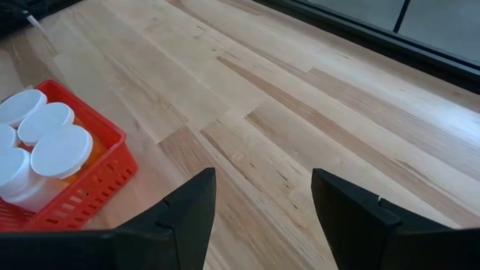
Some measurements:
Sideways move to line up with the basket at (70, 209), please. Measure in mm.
left: 151 mm

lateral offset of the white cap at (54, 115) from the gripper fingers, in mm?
left: 182 mm

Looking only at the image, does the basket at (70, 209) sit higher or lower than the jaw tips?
lower

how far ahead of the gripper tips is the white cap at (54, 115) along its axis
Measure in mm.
113 mm

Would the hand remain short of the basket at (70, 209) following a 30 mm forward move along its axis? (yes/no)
yes

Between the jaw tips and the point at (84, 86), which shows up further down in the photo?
the jaw tips

